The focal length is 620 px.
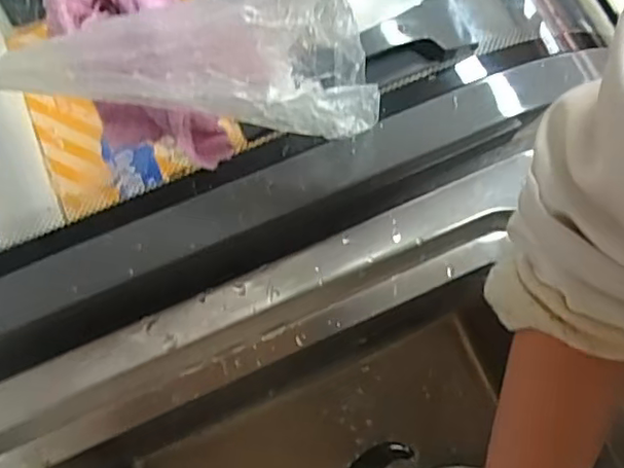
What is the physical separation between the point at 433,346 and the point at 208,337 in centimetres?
29.6

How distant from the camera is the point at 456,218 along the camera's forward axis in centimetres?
50.4

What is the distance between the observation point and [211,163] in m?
0.476

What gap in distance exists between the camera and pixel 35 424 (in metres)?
0.468

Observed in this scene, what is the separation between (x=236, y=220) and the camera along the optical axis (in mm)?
455

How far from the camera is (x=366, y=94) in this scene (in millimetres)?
432

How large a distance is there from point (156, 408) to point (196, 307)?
83 millimetres

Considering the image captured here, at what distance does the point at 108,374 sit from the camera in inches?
18.80

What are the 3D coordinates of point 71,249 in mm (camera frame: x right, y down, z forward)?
(-171, 12, 455)

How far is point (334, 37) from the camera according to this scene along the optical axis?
0.443 meters

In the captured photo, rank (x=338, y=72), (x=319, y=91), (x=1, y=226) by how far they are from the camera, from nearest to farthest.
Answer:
1. (x=319, y=91)
2. (x=338, y=72)
3. (x=1, y=226)

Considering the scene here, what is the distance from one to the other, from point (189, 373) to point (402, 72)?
0.285 meters

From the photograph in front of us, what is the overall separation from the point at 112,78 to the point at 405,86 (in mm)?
214

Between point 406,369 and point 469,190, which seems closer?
point 469,190

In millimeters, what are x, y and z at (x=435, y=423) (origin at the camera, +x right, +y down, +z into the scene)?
(137, 209, 673)

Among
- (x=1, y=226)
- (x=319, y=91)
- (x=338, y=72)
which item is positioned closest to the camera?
(x=319, y=91)

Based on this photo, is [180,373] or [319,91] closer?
[319,91]

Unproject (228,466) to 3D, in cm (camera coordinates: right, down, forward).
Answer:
(-8.9, 24.8, 65.8)

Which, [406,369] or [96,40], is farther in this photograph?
[406,369]

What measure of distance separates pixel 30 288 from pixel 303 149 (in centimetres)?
21.8

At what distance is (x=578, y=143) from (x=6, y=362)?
42.1 cm

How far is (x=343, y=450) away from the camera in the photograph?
66.2 centimetres

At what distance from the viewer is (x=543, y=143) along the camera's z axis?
0.996 feet
